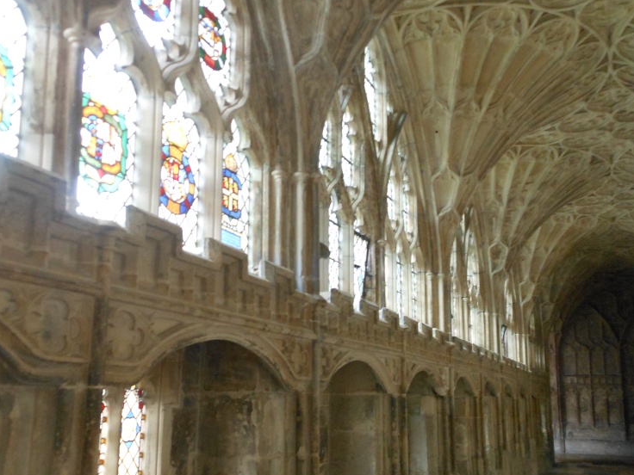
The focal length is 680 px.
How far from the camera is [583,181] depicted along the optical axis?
731 inches

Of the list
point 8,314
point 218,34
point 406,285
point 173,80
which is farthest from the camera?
point 406,285

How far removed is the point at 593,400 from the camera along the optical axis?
32.6 meters

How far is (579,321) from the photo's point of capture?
33.9 m

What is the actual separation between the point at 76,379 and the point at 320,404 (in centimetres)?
336

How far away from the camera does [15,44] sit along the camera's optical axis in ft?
14.1

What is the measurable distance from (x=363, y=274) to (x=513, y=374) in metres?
10.9

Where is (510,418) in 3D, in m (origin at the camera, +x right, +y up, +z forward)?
(5.09, -4.77, 17.79)

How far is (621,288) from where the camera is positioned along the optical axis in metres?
33.1

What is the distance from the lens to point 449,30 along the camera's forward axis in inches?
438

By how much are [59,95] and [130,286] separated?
4.25 ft

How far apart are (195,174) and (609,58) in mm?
9499

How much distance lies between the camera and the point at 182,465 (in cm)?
604

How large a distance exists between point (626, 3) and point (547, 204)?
8.34 m

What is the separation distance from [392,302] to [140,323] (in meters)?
6.96

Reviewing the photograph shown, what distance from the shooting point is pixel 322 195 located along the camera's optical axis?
775 centimetres

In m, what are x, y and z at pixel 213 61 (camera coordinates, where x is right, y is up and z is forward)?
(-0.99, 1.68, 6.51)

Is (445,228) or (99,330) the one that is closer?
(99,330)

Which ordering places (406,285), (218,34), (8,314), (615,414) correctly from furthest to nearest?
1. (615,414)
2. (406,285)
3. (218,34)
4. (8,314)

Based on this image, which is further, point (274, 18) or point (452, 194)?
point (452, 194)

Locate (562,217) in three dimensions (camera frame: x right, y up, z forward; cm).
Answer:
(795, 65, 2218)

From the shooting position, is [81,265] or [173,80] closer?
[81,265]

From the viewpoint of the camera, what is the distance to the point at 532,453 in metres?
20.0
